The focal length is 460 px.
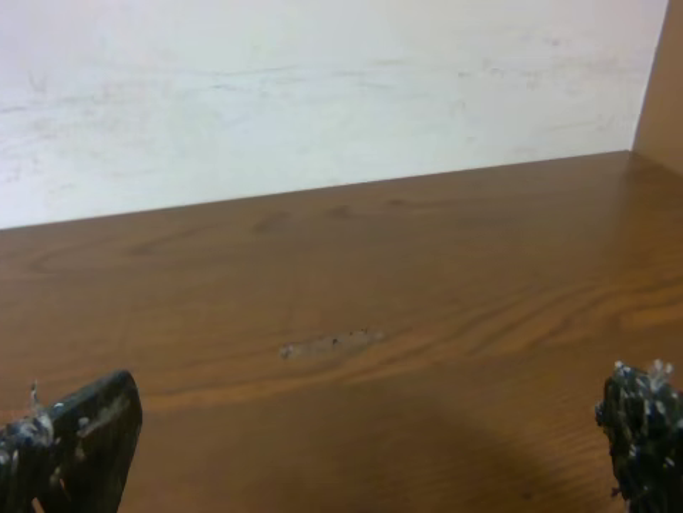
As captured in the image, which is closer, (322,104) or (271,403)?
(271,403)

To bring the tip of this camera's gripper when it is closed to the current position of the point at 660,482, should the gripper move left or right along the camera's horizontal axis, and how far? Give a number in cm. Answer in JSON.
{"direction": "right", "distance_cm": 5.3}

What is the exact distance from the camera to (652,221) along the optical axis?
1.583 feet

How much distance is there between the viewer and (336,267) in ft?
1.484

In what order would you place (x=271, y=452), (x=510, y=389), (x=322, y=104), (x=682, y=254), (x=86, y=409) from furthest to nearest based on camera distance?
(x=322, y=104)
(x=682, y=254)
(x=510, y=389)
(x=271, y=452)
(x=86, y=409)

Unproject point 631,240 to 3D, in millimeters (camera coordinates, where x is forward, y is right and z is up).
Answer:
(454, 295, 17)

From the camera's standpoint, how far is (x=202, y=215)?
0.571 meters

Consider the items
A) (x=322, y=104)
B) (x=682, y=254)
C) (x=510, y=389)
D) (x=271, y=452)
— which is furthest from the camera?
(x=322, y=104)

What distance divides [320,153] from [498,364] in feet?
1.194

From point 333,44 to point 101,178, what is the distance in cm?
31.8

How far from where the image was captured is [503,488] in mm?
248

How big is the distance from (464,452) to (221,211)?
41.4cm

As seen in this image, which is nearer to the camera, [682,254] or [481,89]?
[682,254]

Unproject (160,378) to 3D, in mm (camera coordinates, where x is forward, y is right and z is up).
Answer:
(344, -132, -89)

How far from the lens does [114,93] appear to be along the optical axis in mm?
520

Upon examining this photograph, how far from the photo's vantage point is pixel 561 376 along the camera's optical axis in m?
0.311

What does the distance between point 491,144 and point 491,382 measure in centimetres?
40.6

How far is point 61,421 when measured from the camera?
7.4 cm

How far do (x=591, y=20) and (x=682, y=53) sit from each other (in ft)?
0.416

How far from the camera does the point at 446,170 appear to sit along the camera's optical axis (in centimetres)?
63.2

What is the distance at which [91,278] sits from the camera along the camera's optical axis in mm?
469

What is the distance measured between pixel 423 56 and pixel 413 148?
0.114 metres

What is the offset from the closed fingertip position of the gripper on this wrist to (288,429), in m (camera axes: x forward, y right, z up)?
(0.201, -0.038, -0.076)

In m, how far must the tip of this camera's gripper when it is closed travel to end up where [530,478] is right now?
0.207

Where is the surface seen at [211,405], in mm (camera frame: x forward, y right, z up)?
(319, -88, -101)

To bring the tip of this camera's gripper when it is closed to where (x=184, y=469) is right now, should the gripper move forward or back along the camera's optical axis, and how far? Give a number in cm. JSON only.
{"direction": "forward", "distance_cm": 18.3}

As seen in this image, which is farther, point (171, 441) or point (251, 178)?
point (251, 178)
